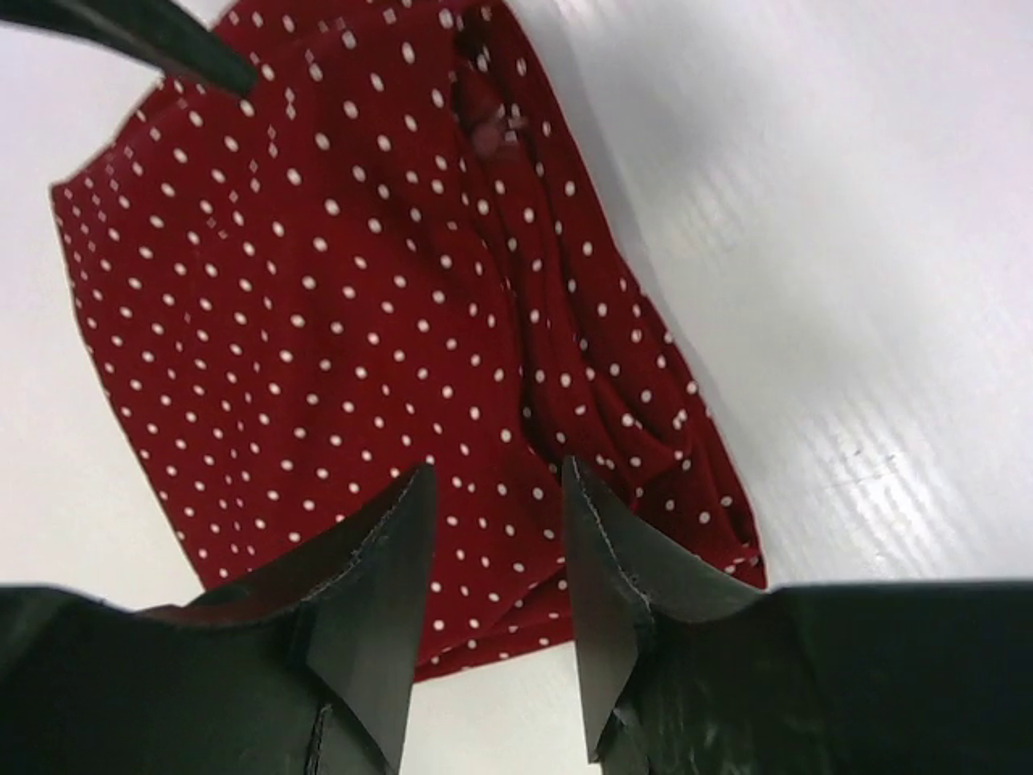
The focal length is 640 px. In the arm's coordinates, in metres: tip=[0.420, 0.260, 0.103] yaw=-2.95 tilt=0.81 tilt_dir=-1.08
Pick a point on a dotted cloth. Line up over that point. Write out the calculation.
Dotted cloth: at (349, 275)
Going straight down, the gripper lands at: (530, 452)
Error right in the image ≈ -0.054 m
Error up in the image ≈ 0.049 m
Image right, in the arm's axes = (cos(yaw), sin(yaw)) = (cos(-2.95), sin(-2.95)) = (-0.982, -0.190)
Image up, in the arm's axes = (-sin(yaw), cos(yaw)) = (0.190, -0.982)
Move = error right × image right + error up × image up = -0.054 × (-0.982, -0.190) + 0.049 × (0.190, -0.982) = (0.062, -0.038) m
Target = tip + move = (0.420, 0.260) + (0.062, -0.038) = (0.482, 0.222) m
Length of the move = √(0.062² + (-0.038)²) = 0.073 m
Already lined up (within 0.02 m)? 0.073 ≥ 0.02, so no
